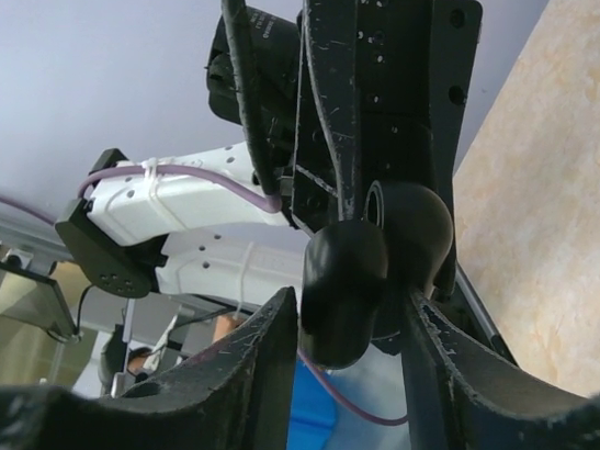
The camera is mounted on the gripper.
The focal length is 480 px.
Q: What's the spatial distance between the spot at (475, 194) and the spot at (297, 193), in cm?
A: Looks like 47 centimetres.
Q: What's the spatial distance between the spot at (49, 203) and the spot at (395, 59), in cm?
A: Looks like 76 centimetres.
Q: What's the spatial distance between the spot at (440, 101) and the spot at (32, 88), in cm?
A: Looks like 72 centimetres.
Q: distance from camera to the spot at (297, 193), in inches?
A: Depth: 9 inches.
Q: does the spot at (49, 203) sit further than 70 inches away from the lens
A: no
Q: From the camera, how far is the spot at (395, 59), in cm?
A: The camera is 19 centimetres from the spot at (395, 59).
